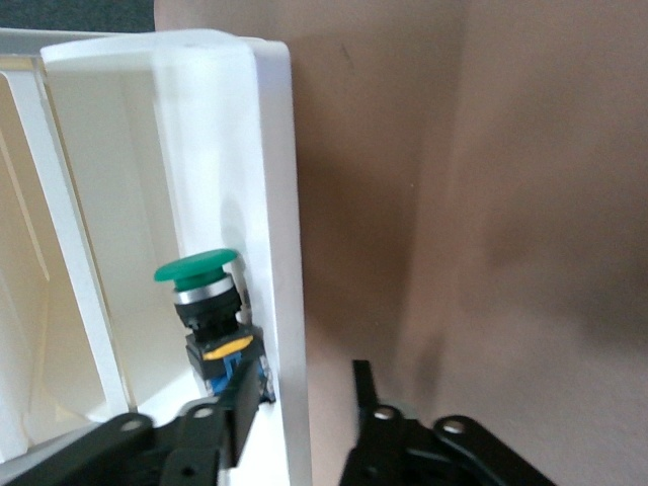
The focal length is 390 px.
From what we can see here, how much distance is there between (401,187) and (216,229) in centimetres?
10.8

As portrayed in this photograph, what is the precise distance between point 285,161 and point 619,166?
0.108 meters

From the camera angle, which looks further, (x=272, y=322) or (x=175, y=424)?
(x=272, y=322)

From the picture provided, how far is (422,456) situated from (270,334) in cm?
8.4

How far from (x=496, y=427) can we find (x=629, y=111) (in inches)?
5.50

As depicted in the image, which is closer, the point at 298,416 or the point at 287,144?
the point at 287,144

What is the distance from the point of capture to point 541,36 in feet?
0.427

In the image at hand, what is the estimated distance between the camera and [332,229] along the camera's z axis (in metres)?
0.271

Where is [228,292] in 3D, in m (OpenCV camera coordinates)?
(-0.045, 0.020, 0.179)

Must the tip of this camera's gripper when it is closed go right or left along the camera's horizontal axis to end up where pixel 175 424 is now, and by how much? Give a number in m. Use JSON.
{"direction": "left", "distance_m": 0.035}

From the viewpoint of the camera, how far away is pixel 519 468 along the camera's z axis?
0.303 ft

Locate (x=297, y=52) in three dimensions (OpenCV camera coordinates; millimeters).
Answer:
(-20, -132, 264)

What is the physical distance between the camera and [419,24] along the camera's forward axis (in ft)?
0.564

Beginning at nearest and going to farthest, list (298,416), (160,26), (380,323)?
(298,416) → (380,323) → (160,26)

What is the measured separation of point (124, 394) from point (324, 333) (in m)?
0.159

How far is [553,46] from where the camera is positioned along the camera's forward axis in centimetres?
12.8

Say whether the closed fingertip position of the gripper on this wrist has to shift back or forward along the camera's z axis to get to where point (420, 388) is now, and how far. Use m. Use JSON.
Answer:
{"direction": "forward", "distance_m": 0.058}

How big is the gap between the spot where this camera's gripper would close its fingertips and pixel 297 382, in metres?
0.016

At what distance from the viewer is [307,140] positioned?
275 mm

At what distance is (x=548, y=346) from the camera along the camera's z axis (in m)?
0.150

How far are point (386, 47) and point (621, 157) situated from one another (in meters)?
0.119

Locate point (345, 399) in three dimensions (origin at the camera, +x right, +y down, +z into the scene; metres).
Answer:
(0.014, 0.118, 0.303)

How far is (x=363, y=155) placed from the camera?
0.224m

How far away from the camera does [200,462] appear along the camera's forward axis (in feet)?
0.293

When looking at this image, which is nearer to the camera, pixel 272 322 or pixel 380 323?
pixel 272 322

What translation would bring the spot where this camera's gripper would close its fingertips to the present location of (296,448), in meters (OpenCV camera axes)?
(-0.005, 0.036, 0.027)

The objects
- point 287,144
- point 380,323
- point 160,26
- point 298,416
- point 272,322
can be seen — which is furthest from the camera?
point 160,26
